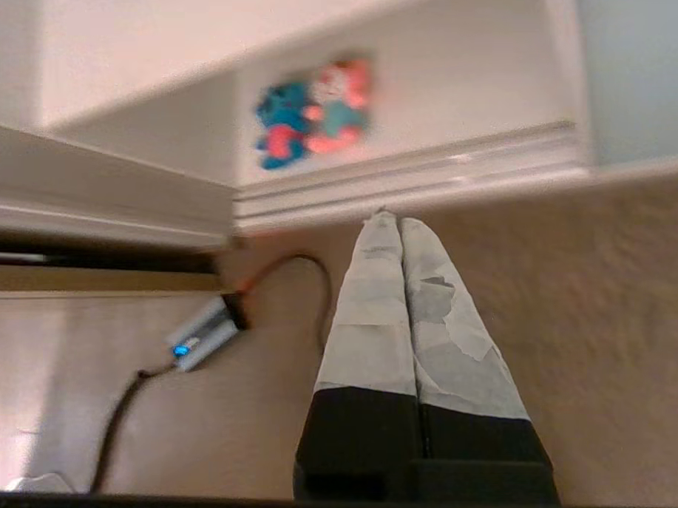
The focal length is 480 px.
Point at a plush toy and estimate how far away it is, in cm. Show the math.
Location: (282, 103)
Edge pixels: (281, 85), (283, 166)
Size in pixels = √((283 - 281)² + (166 - 85)²) = 81 px
Real size ≈ 17.0 cm
Distance = focal length · real size / size in pixels = 480 · 17.0 / 81 = 100.7 cm
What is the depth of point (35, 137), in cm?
74.8
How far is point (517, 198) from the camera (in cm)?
93.5
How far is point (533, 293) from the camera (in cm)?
90.7
